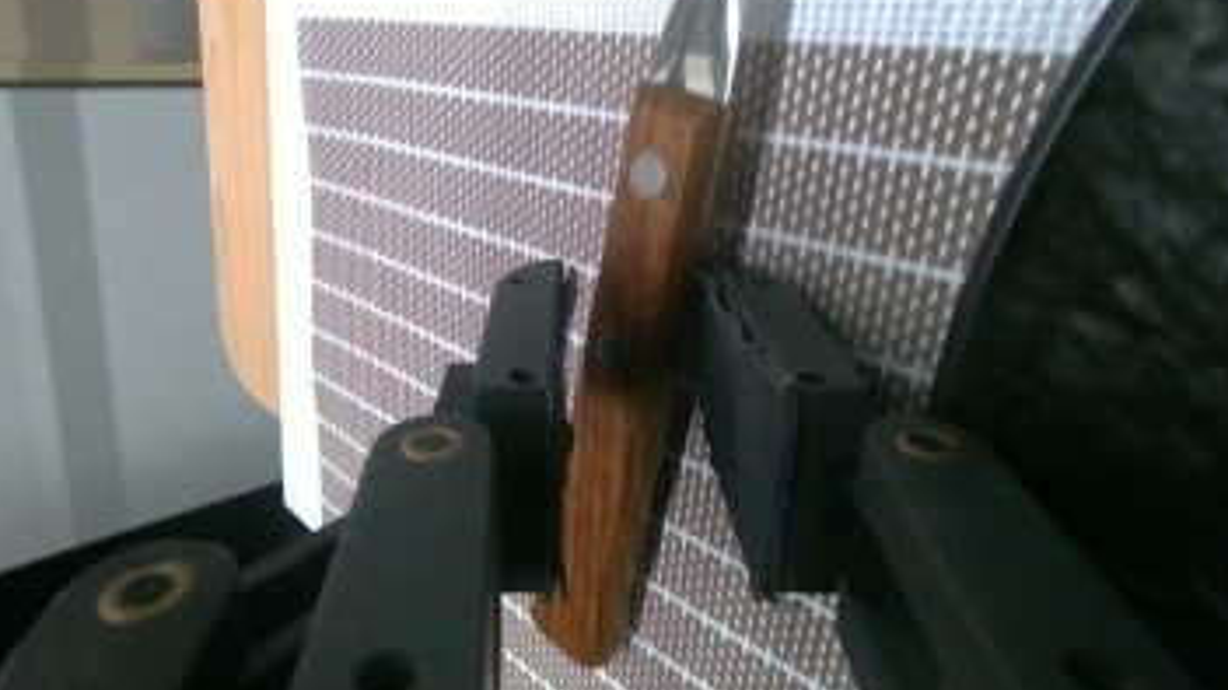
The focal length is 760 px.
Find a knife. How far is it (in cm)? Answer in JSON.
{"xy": [627, 404], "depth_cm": 9.7}
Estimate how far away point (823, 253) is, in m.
0.097
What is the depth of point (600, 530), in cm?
10.5
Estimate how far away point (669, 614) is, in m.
0.125
